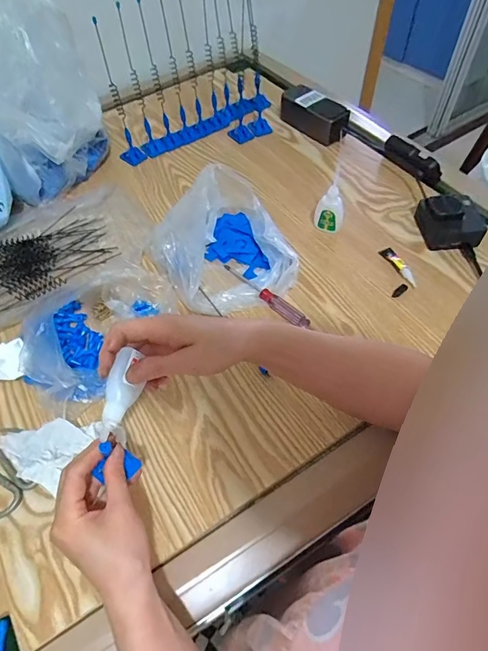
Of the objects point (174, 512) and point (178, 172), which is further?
point (178, 172)

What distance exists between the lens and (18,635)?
1.238ft

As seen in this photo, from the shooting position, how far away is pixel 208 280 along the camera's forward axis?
0.614 meters

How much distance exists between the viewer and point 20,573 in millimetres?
404

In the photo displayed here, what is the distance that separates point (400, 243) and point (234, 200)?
25.8 centimetres

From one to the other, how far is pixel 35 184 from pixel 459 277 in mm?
664

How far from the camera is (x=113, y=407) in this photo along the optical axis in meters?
0.342

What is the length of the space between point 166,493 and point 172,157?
601 mm

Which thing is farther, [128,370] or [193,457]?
[193,457]

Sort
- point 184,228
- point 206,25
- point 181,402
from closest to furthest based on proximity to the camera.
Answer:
point 181,402 < point 184,228 < point 206,25

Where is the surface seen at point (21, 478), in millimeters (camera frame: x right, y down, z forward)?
(-242, 167, 447)

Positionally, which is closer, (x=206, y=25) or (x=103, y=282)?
(x=103, y=282)

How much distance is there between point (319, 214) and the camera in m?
0.657

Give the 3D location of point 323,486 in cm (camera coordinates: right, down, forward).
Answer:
(8.6, 17.6, 46.7)

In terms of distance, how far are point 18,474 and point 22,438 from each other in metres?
0.041

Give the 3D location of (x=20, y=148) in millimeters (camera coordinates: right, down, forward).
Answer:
(-338, -267, 625)

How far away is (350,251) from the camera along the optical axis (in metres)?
0.646

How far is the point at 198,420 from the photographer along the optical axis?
19.28 inches

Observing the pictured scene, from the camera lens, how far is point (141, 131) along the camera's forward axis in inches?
32.87

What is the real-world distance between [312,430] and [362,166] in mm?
499

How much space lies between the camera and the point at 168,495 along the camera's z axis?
445 mm

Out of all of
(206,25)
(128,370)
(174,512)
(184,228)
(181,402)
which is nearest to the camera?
(128,370)

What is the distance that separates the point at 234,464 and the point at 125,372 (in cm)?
18.2
